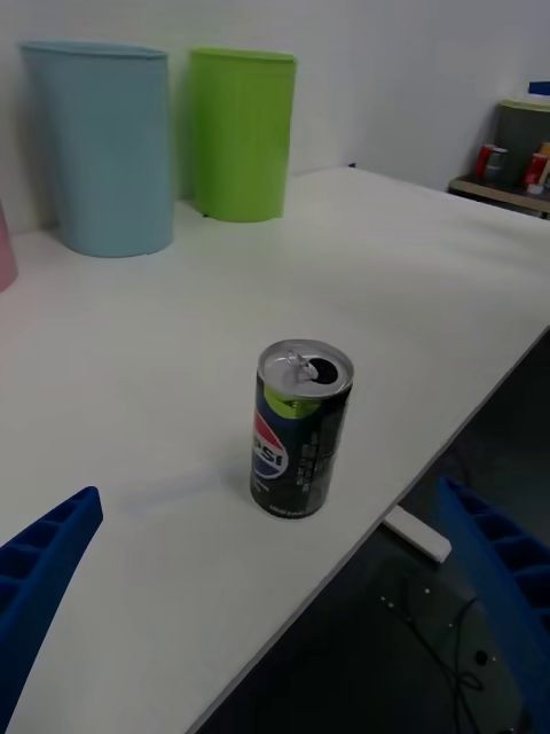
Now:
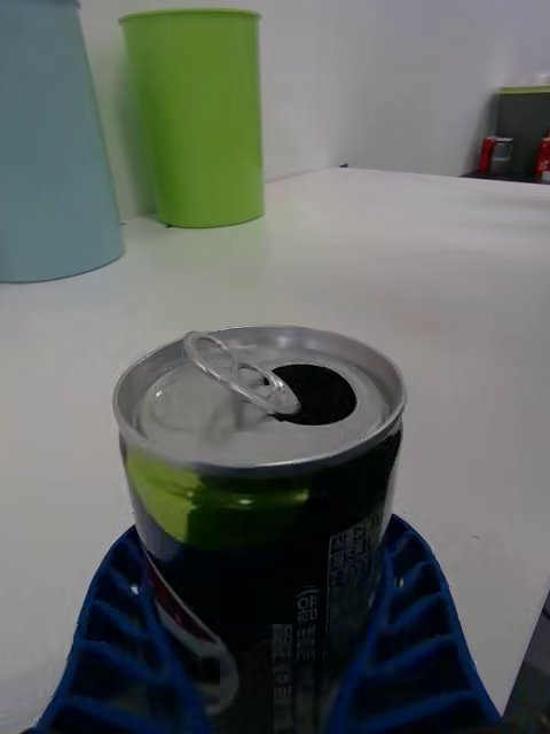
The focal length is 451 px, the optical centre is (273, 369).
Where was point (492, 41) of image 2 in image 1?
[499, 59]
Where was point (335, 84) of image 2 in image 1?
[352, 95]
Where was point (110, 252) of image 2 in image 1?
[166, 239]
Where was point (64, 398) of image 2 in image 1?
[159, 350]
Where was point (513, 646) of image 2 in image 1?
[396, 486]
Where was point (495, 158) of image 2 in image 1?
[489, 166]
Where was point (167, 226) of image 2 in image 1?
[204, 215]
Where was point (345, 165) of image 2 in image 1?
[354, 165]
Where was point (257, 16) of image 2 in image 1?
[296, 62]
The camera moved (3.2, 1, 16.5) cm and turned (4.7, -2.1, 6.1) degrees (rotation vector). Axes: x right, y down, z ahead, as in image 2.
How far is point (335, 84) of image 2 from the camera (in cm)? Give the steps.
In image 1: (352, 95)
Lens distortion: small
Without the rotation = (352, 95) rotated by (-4.7, 2.1, -6.1) degrees = (339, 135)
Parallax in y = 135 - 84 = 51 px
Pixels from centre = 135 - 369 = -234 px
Depth = (focal length * move down - pixels from centre * move ahead) / parallax = (451 * 1 - (-234) * 16.5) / 51 = (451 - (-3861)) / 51 = 4312 / 51 = 84.5 cm
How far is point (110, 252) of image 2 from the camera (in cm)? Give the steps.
In image 1: (166, 239)
Lens distortion: small
Without the rotation = (166, 239) rotated by (-4.7, 2.1, -6.1) degrees = (174, 290)
Parallax in x = 174 - 110 = 64 px
Pixels from centre = 174 - 273 = -99 px
Depth = (focal length * move right - pixels from centre * move ahead) / parallax = (451 * 3.2 - (-99) * 16.5) / 64 = (1443.2 - (-1633.5)) / 64 = 3076.7 / 64 = 48.1 cm
